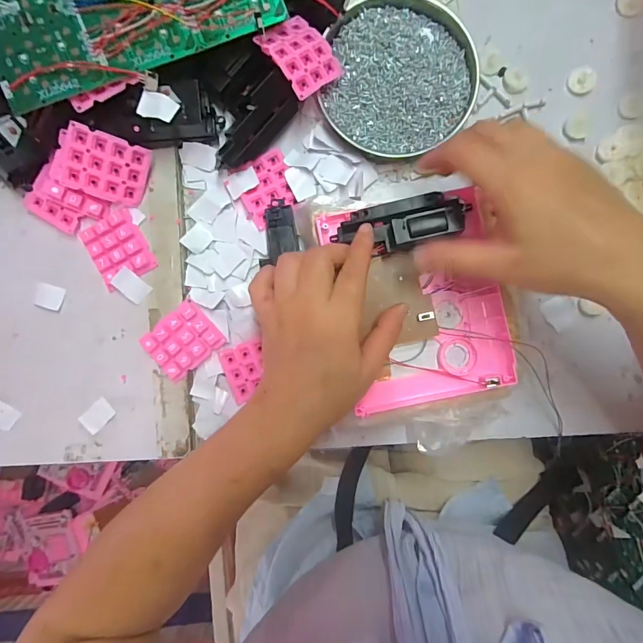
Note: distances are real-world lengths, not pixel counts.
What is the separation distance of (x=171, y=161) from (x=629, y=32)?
0.424 meters

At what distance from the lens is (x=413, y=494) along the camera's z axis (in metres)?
0.396

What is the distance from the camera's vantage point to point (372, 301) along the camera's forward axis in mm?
310

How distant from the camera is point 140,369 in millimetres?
349

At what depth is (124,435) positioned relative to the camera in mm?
350

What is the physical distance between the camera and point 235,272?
343 mm

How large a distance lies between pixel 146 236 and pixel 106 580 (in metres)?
0.259

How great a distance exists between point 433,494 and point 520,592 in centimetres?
14.7

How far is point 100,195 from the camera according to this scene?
1.073ft

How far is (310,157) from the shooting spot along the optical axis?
33.6cm

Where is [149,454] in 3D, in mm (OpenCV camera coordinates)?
(-151, 117, 348)

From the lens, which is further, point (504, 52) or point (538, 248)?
point (504, 52)

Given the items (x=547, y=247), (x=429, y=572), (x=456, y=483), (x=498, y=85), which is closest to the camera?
(x=547, y=247)

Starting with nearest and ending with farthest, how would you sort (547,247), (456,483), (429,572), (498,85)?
(547,247)
(429,572)
(498,85)
(456,483)

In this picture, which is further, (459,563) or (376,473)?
(376,473)

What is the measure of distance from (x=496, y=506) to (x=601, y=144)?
36.3 centimetres

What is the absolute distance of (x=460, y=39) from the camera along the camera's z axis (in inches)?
12.63

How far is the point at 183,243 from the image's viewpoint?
34.3 cm

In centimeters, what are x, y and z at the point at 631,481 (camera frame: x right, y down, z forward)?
(47.1, 24.2, 55.8)

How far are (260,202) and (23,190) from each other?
0.208 m

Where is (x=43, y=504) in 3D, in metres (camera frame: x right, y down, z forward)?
(-0.684, 0.453, 0.988)

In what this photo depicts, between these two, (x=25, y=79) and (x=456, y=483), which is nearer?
(x=25, y=79)

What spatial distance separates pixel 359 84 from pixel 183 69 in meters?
0.144
